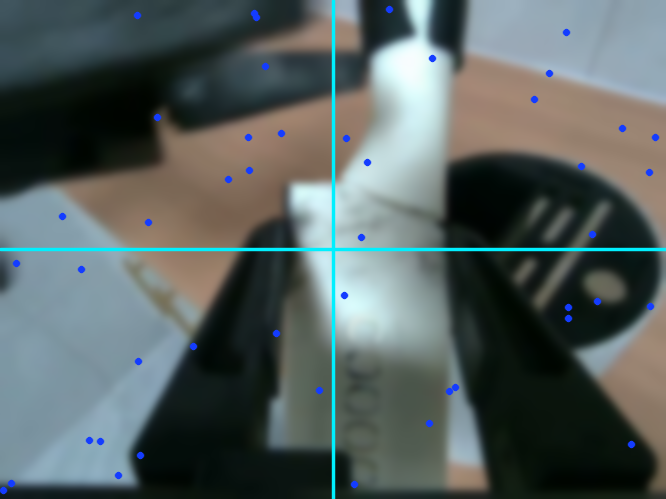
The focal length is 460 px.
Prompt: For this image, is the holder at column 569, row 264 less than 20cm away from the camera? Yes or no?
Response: No.

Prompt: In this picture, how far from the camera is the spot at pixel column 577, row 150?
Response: Roughly 59.6cm.

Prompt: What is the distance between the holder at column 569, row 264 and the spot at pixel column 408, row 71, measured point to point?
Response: Roughly 17.2cm.

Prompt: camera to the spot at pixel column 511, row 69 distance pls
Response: Roughly 72.2cm.

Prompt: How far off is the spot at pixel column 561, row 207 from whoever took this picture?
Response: Roughly 27.5cm.

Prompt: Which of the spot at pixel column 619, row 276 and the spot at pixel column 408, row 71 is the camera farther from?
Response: The spot at pixel column 619, row 276.

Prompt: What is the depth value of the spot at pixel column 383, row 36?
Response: Roughly 13.9cm.

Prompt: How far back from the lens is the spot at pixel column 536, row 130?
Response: Roughly 63.5cm.

